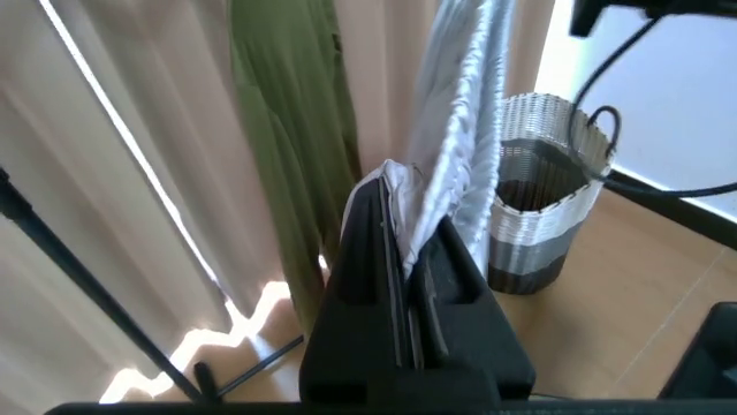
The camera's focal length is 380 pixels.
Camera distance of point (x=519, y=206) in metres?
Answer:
1.33 m
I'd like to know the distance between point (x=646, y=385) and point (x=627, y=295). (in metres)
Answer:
0.27 m
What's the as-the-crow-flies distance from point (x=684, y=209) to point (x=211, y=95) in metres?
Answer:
1.48 m
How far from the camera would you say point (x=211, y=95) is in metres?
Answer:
0.76 m
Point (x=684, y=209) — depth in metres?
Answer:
1.22 m
